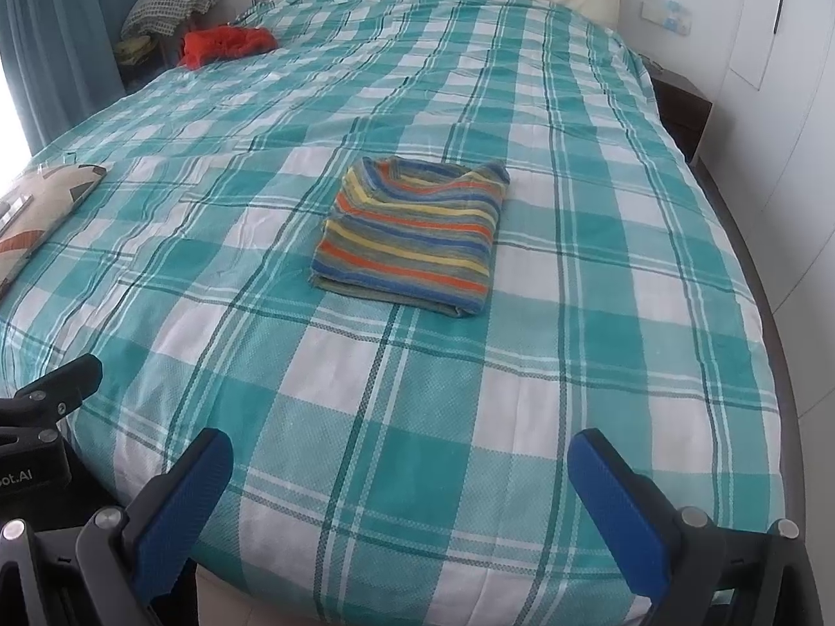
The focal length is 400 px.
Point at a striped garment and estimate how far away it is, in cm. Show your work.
Position in the image: (415, 235)
Edge pixels: (328, 214), (496, 243)
Span in pixels = √((496 - 328)² + (243 - 214)²) = 170 px
Physical span ≈ 20.7 cm
Distance from the camera = focal length · physical span / span in pixels = 400 · 20.7 / 170 = 48.7 cm
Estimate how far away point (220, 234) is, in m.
0.49
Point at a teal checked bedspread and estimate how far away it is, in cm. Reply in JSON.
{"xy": [393, 390], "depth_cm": 34.7}
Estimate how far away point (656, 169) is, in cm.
56.7
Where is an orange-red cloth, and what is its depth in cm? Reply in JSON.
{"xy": [225, 44], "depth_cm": 114.2}
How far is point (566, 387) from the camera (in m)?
0.34
